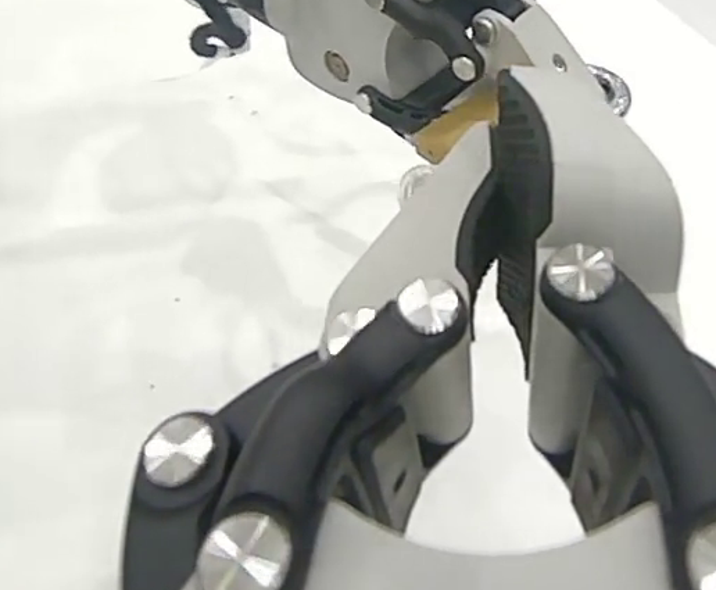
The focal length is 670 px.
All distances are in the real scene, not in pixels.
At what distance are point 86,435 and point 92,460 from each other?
12 mm

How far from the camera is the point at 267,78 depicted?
465mm

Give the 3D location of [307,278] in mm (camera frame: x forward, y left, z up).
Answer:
(365, 25, 9)

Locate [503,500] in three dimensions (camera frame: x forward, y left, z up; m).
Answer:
(0.291, -0.061, -0.083)

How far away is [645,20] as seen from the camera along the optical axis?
0.488 metres

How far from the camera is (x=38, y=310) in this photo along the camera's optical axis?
36.6 cm

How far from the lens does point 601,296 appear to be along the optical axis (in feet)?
0.271

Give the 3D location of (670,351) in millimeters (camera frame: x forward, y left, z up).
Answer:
(78, -37, -7)

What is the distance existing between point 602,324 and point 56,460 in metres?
0.294

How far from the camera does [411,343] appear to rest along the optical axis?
0.086 meters

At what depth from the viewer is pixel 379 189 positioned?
39.8 centimetres

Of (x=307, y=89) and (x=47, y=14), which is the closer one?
(x=307, y=89)

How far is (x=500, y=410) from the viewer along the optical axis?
0.314 metres

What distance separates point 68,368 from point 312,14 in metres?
0.219

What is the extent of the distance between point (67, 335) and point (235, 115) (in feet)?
0.561

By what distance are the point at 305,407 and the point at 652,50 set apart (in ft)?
1.611

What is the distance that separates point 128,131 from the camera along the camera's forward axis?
0.440m

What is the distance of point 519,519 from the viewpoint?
286 millimetres
